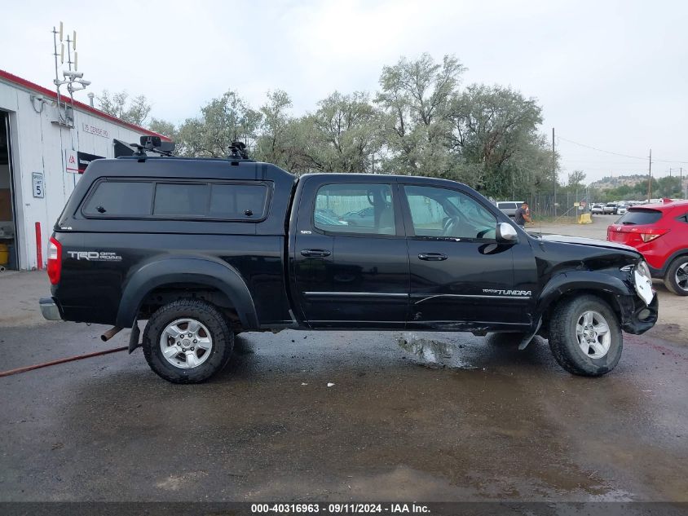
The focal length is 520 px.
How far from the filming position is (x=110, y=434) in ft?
12.4

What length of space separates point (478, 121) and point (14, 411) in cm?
3878

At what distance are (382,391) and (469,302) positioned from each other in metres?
1.13

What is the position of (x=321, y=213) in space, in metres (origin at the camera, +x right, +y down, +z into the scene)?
(-0.21, -0.42, 4.80)

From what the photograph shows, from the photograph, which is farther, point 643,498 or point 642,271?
point 642,271

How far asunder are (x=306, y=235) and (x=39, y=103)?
10889 mm

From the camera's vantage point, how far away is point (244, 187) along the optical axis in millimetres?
4794

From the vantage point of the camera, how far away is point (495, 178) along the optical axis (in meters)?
40.0

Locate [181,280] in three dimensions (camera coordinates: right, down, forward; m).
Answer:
(-1.43, 0.19, 4.54)

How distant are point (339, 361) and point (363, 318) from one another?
1.00 meters

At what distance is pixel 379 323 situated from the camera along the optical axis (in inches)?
189

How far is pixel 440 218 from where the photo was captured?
494cm

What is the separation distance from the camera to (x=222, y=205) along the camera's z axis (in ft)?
15.6

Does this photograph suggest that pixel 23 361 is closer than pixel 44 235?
Yes

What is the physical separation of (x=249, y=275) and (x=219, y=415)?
1.23 meters

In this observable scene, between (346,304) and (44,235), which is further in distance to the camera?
(44,235)

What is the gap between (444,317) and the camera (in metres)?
4.80

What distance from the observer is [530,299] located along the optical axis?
15.7 ft

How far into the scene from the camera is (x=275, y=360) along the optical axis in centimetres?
560

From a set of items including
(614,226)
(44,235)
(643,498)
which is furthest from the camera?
(44,235)

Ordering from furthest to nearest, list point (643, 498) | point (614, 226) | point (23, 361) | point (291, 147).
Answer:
point (291, 147)
point (614, 226)
point (23, 361)
point (643, 498)

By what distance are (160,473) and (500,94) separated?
39512 mm

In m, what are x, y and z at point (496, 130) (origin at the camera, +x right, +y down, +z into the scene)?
(11.52, -9.65, 38.86)
